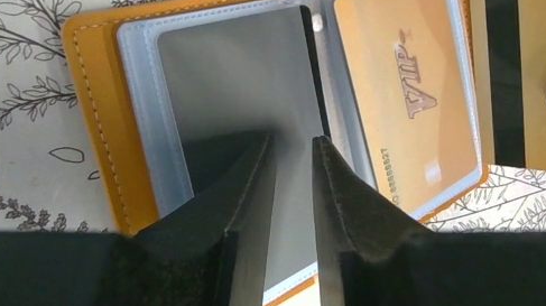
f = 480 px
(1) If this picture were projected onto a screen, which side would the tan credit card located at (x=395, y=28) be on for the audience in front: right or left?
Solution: right
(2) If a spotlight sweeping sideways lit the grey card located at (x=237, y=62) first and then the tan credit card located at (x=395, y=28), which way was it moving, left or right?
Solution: right
